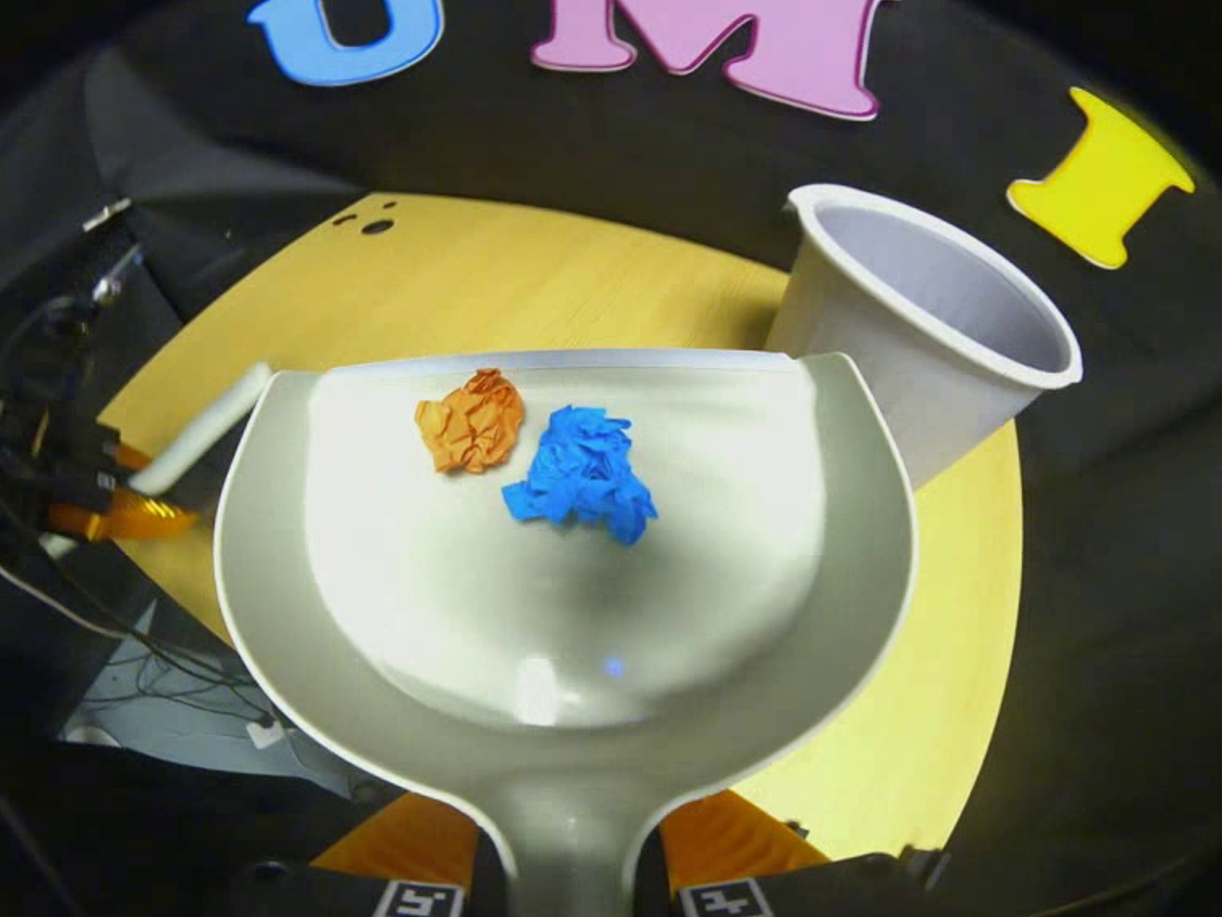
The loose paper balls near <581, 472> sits 15.7 cm from the camera.
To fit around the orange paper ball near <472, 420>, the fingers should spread 3.6 cm.
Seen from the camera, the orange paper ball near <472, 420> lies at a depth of 16.1 cm.
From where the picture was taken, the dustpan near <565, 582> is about 15.3 cm away.
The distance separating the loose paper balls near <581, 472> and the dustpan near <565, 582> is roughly 3.8 cm.
